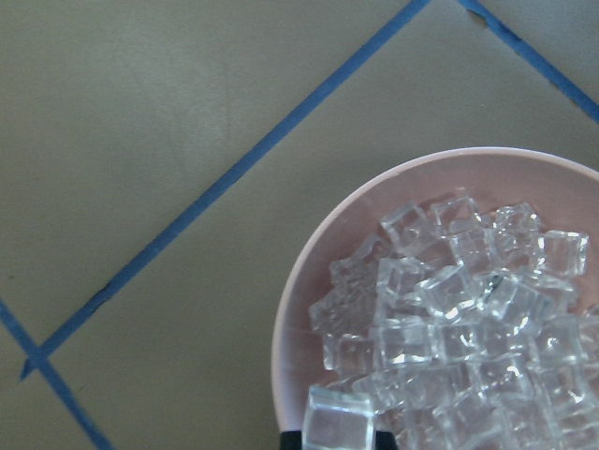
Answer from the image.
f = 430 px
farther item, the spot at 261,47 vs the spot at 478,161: The spot at 261,47.
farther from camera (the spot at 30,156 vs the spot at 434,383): The spot at 30,156.
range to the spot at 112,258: 313 millimetres.
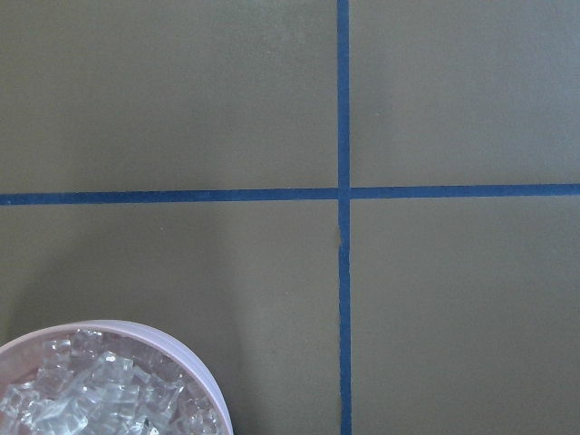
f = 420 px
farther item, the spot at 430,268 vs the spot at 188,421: The spot at 430,268.
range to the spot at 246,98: 362 millimetres.
